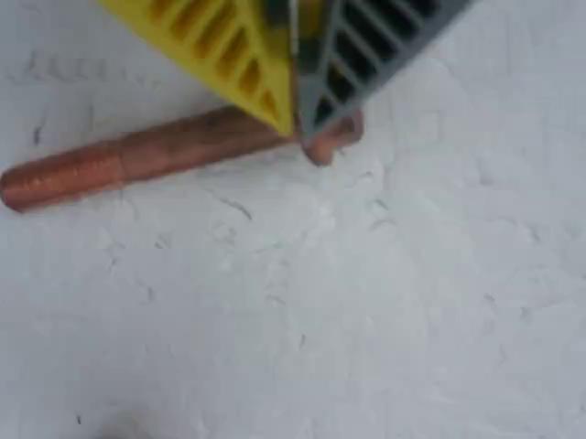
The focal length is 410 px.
So how far is the spot at (584, 196) from the spot at (446, 210), in centimeters? -> roughly 3.8 centimeters
How far does the spot at (584, 196) lie from the point of view of this shot, in centimeters? -> roughly 12.0 centimeters
the depth at the spot at (446, 210), in centimeters? -> roughly 12.7 centimeters
How far is it from the spot at (256, 244) over to the spot at (434, 182), in centimeters? -> roughly 5.9 centimeters
What's the length of the vector from the spot at (421, 175) to the spot at (362, 252), in centimeters? -> roughly 3.0 centimeters
